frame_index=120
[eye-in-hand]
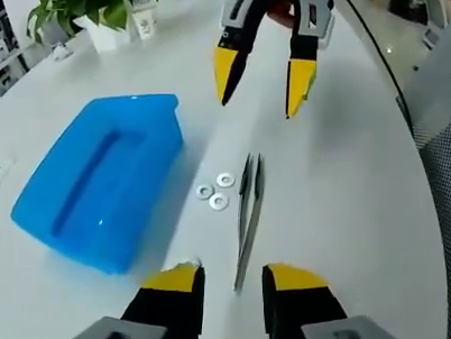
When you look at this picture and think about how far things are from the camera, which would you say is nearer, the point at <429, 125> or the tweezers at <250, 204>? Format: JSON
{"estimate": "tweezers at <250, 204>"}
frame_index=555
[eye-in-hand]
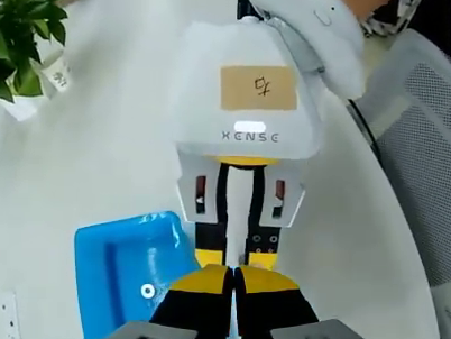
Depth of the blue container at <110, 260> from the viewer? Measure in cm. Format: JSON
{"estimate_cm": 24.4}
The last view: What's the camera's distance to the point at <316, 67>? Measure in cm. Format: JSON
{"estimate_cm": 8.0}
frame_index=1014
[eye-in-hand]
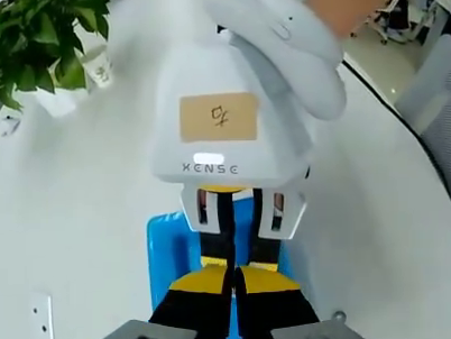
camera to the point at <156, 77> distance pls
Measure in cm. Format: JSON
{"estimate_cm": 44.6}
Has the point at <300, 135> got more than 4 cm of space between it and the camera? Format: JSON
{"estimate": true}
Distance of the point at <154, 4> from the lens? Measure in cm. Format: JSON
{"estimate_cm": 79.9}
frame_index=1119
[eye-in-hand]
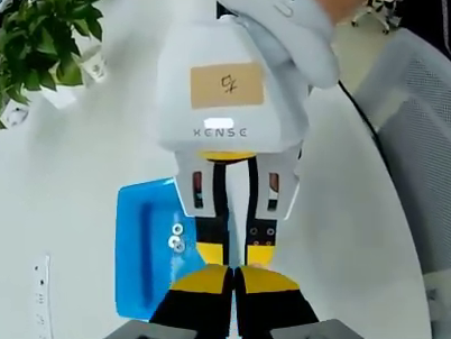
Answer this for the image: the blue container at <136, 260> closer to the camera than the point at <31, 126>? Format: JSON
{"estimate": true}
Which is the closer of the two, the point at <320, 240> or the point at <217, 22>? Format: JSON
{"estimate": "point at <217, 22>"}
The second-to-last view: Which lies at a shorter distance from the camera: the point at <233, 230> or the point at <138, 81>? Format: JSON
{"estimate": "point at <233, 230>"}
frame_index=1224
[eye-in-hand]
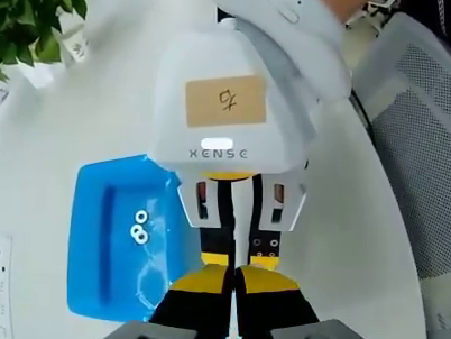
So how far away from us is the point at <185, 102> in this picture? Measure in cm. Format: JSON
{"estimate_cm": 7.4}
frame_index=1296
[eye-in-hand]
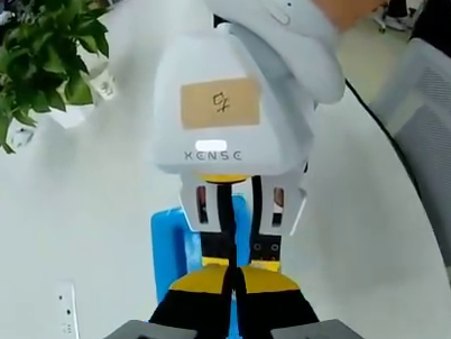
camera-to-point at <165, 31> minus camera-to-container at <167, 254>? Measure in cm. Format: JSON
{"estimate_cm": 37.6}
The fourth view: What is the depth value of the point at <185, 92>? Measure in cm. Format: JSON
{"estimate_cm": 8.1}
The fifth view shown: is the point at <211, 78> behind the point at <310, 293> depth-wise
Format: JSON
{"estimate": false}
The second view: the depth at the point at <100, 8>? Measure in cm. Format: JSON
{"estimate_cm": 74.5}
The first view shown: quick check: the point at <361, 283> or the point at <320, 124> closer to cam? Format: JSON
{"estimate": "point at <361, 283>"}
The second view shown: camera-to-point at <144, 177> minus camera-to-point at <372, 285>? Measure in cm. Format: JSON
{"estimate_cm": 10.0}
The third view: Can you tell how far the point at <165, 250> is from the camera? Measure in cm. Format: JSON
{"estimate_cm": 23.1}
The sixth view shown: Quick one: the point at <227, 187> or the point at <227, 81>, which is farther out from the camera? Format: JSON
{"estimate": "point at <227, 187>"}
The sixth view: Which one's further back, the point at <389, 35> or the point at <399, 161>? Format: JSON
{"estimate": "point at <389, 35>"}
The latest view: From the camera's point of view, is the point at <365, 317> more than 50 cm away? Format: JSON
{"estimate": false}
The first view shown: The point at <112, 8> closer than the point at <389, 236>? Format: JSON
{"estimate": false}
